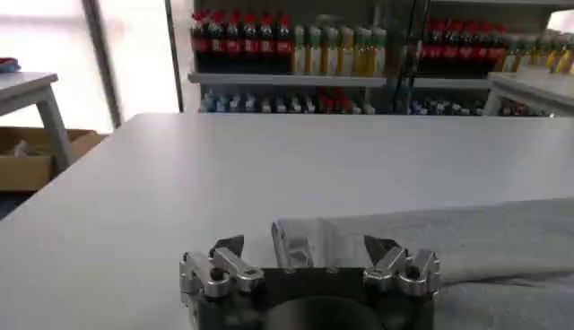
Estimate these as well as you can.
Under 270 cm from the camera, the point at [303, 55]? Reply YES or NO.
YES
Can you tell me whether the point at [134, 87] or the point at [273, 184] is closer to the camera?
The point at [273, 184] sits closer.
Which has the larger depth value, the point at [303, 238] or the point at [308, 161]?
Looks like the point at [308, 161].
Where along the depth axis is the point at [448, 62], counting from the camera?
Roughly 135.9 cm from the viewpoint.
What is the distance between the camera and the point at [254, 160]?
Approximately 43.3 cm.
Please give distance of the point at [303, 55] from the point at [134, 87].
Somewhere around 123.1 cm.
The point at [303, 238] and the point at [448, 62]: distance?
Looks like 142.0 cm.
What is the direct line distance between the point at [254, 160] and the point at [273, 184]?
Somewhere around 7.1 cm.
